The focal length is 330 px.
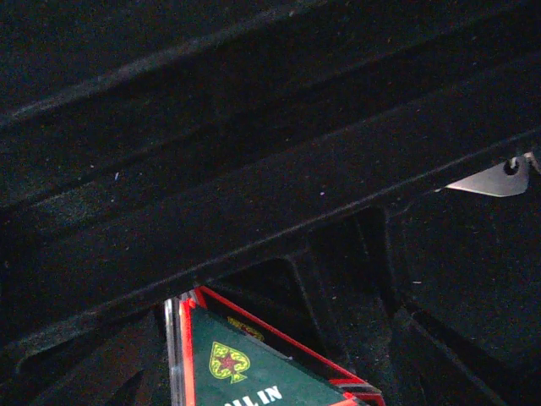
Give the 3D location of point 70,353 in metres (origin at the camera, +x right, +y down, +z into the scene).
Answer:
(-0.038, 0.029, 0.062)

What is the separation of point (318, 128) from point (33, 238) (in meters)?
0.08

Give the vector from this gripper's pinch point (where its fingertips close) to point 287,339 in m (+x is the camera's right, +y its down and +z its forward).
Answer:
(0.004, 0.008, 0.006)

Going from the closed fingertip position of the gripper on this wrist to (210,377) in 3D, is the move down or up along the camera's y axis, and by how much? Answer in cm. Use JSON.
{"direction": "down", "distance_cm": 1.9}

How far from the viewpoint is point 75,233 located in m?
0.09

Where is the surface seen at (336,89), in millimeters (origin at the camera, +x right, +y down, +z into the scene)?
(17, -30, 87)

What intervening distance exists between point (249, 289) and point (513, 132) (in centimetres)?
8.3

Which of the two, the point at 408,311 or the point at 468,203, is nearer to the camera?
the point at 408,311

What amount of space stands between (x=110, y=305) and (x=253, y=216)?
0.04m

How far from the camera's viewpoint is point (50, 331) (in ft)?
0.25

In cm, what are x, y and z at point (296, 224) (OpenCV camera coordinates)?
(0.6, 0.5, 7.9)

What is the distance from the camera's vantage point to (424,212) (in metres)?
0.10

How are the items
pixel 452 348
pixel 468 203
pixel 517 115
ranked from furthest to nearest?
1. pixel 468 203
2. pixel 517 115
3. pixel 452 348

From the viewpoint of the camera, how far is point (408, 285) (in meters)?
0.10

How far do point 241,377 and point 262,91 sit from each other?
8.2 centimetres

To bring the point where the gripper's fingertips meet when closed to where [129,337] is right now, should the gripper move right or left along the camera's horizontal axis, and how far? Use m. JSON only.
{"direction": "left", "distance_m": 0.033}

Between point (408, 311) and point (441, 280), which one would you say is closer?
point (408, 311)

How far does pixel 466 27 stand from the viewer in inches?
3.41

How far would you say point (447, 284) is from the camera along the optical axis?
112 mm

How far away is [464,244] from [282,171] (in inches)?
2.69

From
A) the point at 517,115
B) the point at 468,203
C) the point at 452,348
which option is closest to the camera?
the point at 452,348

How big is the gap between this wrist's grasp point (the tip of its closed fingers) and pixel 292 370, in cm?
1.7

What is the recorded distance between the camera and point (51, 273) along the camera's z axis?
0.271 feet

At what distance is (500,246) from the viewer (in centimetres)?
11.0

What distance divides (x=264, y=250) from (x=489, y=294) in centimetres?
8.9

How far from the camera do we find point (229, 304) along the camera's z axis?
3.96 inches

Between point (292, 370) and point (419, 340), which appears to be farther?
point (292, 370)
